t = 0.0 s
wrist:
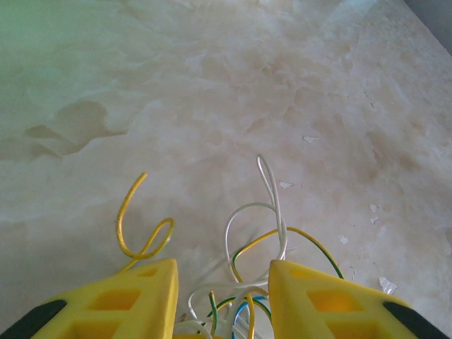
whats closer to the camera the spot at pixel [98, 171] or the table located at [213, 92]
The spot at pixel [98, 171], I think.

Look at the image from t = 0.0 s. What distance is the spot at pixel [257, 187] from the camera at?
Roughly 0.173 metres.

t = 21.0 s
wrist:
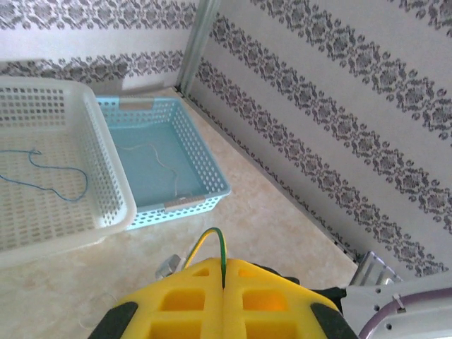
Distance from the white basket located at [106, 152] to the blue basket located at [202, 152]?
roughly 0.207 metres

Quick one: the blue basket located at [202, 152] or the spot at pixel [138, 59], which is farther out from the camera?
The more distant is the spot at pixel [138, 59].

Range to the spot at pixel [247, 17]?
Depth: 0.691 metres.

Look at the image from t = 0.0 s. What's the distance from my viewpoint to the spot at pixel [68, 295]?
0.067 metres.

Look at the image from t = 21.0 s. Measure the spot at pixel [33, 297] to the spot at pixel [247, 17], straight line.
roughly 0.719 metres

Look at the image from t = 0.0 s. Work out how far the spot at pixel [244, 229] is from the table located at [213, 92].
That's roughly 0.095 metres.

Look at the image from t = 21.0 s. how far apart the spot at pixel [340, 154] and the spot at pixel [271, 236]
approx 0.257 metres

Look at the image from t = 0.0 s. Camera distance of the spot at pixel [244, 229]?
Maybe 0.157 metres.

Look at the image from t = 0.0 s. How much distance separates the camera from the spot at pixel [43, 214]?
It's about 0.119 metres away.

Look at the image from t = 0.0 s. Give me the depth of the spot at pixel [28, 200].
It's roughly 0.119 metres from the lens.

